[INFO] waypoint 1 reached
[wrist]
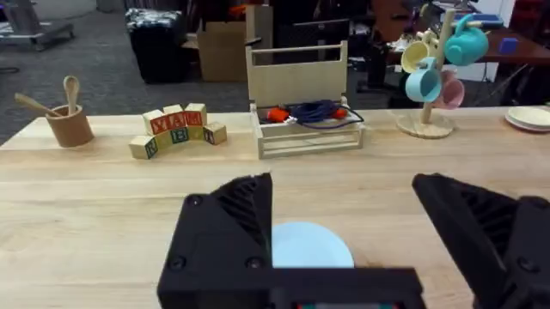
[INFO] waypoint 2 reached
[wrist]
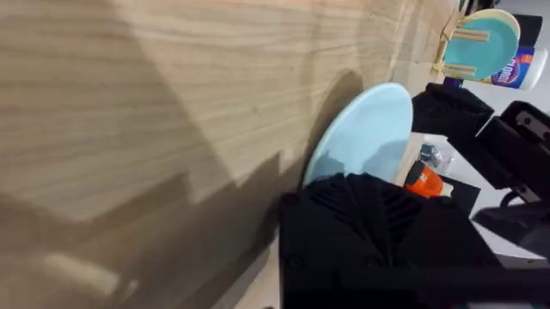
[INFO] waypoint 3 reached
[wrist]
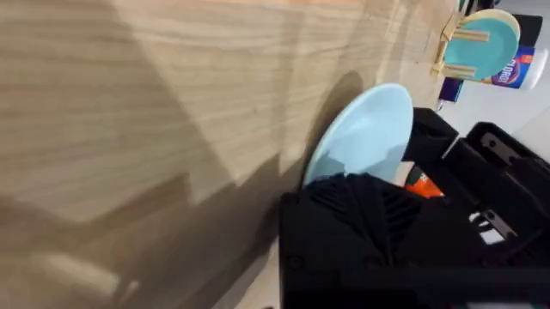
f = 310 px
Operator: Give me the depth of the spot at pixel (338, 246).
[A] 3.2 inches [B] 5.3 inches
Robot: [B] 5.3 inches
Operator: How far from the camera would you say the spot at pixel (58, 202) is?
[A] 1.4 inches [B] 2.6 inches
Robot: [B] 2.6 inches
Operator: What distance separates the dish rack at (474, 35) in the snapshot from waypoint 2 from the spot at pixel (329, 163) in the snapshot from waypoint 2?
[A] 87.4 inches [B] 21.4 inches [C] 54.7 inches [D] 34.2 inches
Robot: [B] 21.4 inches
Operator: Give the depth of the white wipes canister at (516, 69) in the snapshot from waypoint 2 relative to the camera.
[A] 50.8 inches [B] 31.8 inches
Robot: [B] 31.8 inches
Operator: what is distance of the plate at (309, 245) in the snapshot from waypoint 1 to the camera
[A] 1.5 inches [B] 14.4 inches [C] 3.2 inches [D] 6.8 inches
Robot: [B] 14.4 inches
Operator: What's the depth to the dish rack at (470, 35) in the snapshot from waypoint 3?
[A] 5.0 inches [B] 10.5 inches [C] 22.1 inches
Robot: [C] 22.1 inches
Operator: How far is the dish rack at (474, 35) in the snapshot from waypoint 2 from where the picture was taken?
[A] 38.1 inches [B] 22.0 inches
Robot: [B] 22.0 inches
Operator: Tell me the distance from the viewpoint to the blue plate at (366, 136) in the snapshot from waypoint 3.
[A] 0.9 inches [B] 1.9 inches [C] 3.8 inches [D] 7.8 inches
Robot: [D] 7.8 inches
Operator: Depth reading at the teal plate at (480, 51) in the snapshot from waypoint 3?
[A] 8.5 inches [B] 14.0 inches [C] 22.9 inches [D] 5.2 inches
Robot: [C] 22.9 inches
